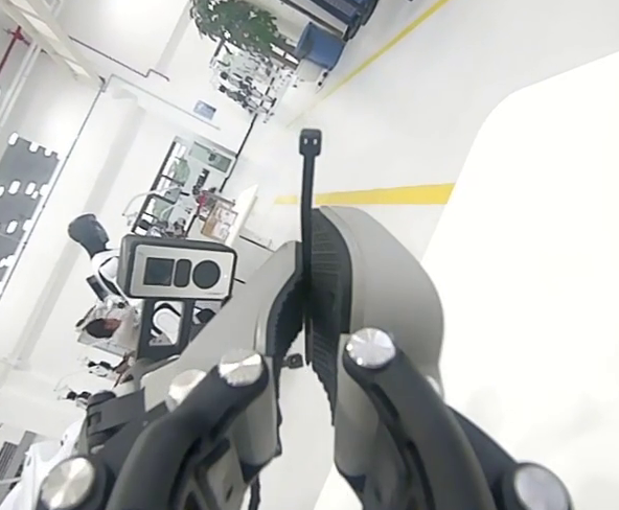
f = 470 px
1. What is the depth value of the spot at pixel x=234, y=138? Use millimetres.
6501 mm
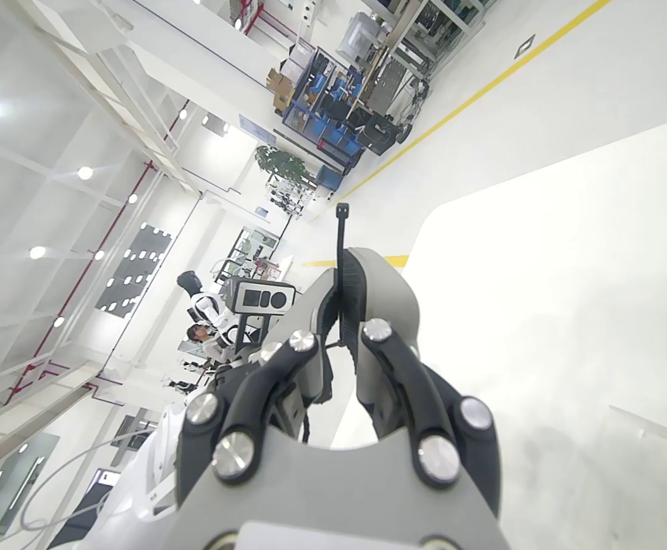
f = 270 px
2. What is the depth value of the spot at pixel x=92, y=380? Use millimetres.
5796 mm
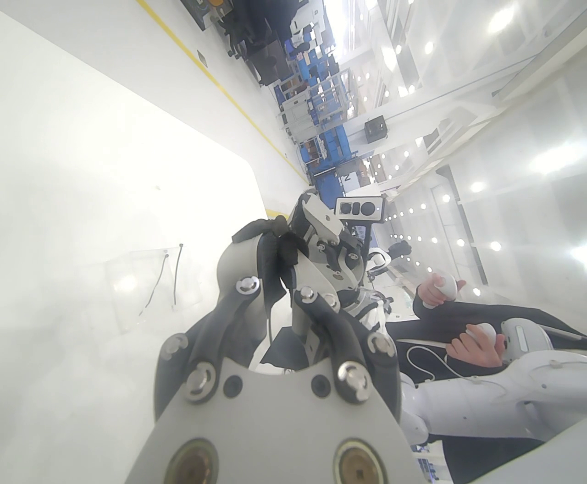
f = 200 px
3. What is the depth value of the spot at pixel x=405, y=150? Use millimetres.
5960 mm
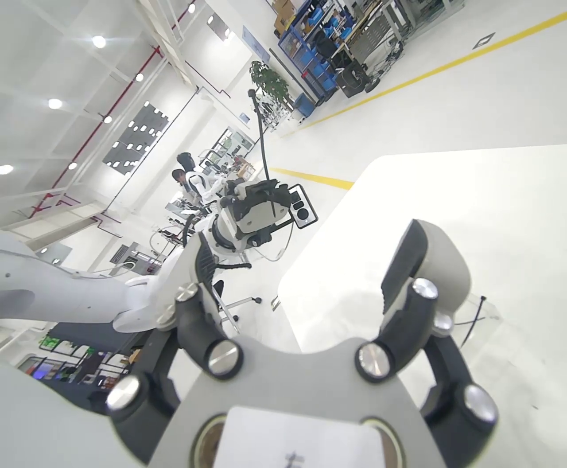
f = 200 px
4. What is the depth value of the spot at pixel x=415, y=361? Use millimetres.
295 mm
